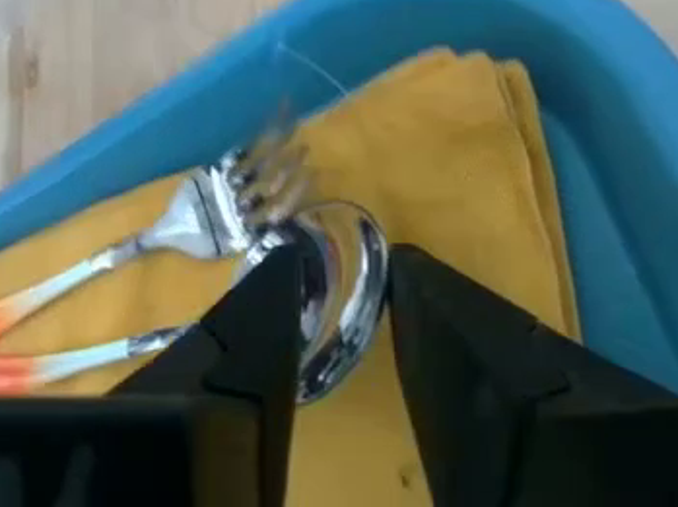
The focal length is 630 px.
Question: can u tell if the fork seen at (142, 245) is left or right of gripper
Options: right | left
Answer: left

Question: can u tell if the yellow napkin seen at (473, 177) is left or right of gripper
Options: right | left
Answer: right

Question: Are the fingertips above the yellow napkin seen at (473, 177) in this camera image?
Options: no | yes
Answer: no

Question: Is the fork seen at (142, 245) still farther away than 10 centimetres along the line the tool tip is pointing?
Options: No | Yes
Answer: No

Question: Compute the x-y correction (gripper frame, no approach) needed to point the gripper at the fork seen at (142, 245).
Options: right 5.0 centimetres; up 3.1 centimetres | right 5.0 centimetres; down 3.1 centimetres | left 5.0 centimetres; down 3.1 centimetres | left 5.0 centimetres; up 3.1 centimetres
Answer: left 5.0 centimetres; down 3.1 centimetres

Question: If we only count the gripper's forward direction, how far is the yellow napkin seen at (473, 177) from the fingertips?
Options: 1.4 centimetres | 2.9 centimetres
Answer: 1.4 centimetres

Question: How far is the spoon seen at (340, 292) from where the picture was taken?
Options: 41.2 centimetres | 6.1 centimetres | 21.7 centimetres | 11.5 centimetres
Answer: 11.5 centimetres

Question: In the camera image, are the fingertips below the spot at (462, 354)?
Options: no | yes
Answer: no

